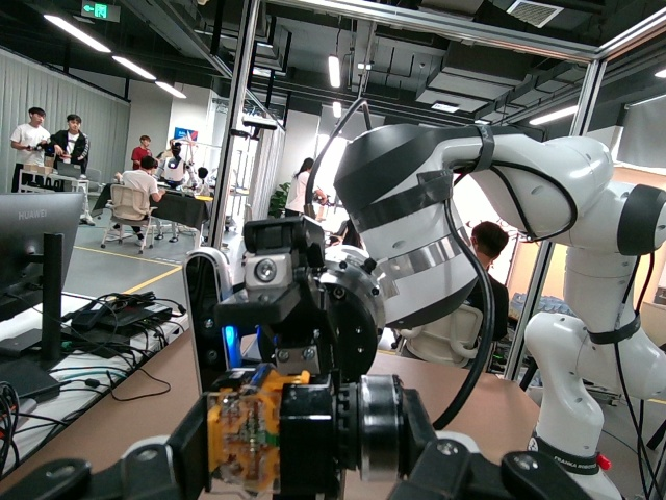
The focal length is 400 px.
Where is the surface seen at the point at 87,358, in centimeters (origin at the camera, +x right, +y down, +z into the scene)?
(-65.7, 27.5, 105.6)

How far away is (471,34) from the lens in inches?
55.21

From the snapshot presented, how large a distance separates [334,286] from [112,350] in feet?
3.405

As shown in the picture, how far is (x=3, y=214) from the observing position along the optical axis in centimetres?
87.6

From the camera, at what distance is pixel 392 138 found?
393 millimetres

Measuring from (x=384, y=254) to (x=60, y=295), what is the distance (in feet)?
3.228

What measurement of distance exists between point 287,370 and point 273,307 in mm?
69

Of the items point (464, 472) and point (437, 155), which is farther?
point (437, 155)

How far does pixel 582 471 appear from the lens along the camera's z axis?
2.551ft

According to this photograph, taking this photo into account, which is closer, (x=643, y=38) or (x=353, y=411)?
(x=353, y=411)

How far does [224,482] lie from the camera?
12.9 centimetres

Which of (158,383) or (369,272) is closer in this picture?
(369,272)

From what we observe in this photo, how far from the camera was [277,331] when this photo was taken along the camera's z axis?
22.0 cm

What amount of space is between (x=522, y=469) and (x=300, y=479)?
67 millimetres

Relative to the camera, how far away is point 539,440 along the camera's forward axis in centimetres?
82.6

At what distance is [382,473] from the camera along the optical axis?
12.7 cm

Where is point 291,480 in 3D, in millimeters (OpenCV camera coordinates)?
(-14, 72, 127)
